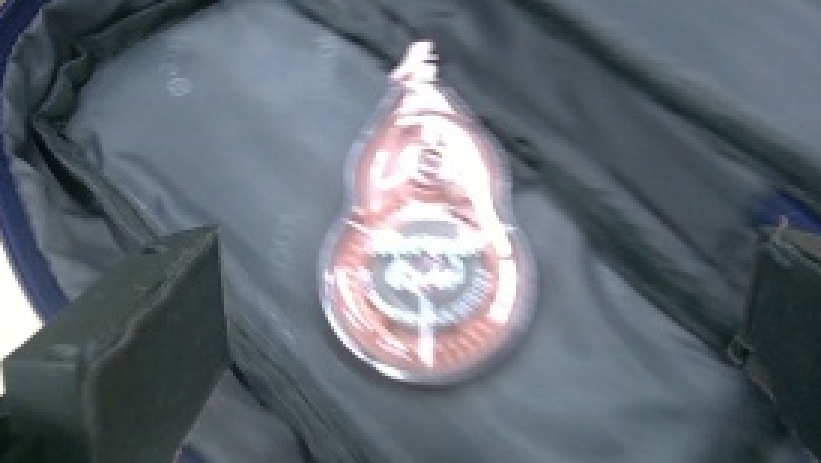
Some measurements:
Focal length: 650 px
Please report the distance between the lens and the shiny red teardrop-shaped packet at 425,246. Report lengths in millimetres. 173 mm.
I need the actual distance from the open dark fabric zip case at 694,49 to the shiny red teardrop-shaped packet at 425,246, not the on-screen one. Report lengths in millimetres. 84 mm.
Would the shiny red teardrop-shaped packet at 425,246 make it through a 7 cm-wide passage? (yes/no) Yes.
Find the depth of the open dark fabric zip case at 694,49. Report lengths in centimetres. 16.0 cm.
